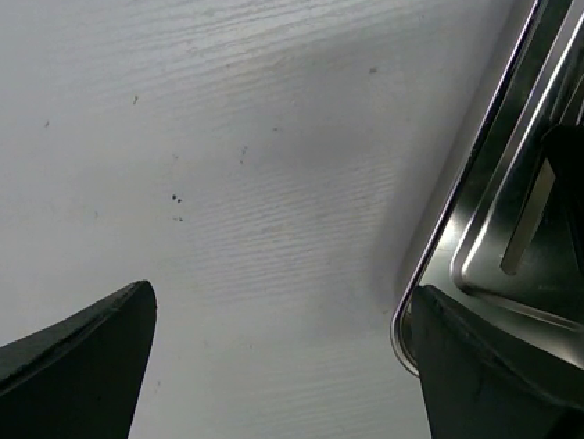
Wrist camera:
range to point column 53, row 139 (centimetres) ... 26.3
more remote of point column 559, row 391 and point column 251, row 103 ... point column 251, row 103
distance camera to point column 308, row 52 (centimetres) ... 24.9
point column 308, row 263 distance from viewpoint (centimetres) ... 27.9
